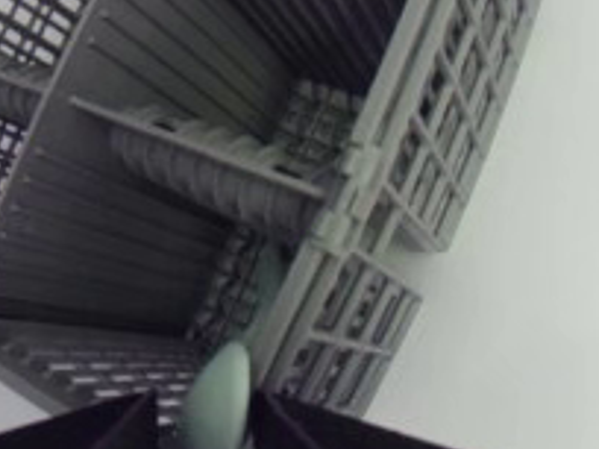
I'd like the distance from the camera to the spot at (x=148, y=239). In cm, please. 19 cm.
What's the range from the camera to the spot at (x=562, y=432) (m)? 0.20 m.
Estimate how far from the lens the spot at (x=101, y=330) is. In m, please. 0.18 m.
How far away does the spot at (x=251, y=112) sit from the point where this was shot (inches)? 8 in.
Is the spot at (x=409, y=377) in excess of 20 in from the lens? No.
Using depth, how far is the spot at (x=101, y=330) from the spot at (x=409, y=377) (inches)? 4 in.
